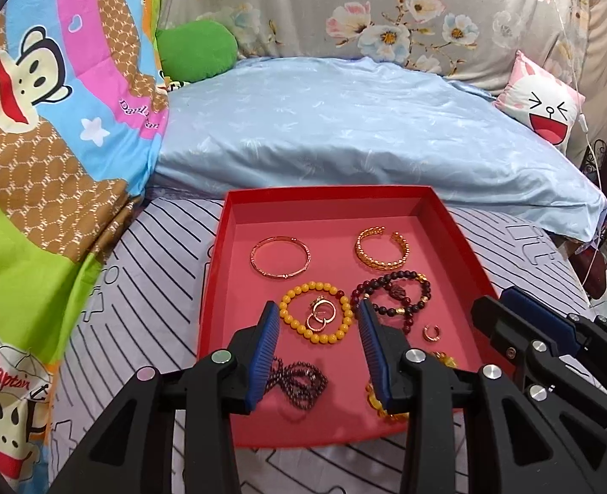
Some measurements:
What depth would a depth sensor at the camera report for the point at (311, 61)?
~833 mm
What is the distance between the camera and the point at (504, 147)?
~451 mm
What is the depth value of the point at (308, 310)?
~231 mm
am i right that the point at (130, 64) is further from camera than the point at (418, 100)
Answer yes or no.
No
